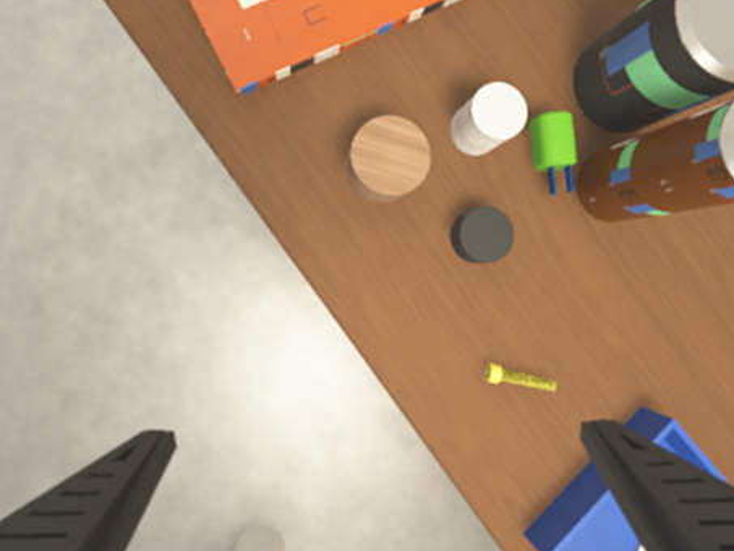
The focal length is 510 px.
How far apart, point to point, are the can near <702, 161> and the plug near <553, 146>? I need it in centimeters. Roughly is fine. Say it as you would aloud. Ten centimetres.
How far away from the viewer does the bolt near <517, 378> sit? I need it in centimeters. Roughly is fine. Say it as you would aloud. Thirty-five centimetres.
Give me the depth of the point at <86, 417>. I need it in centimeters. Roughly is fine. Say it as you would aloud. Ninety-two centimetres.
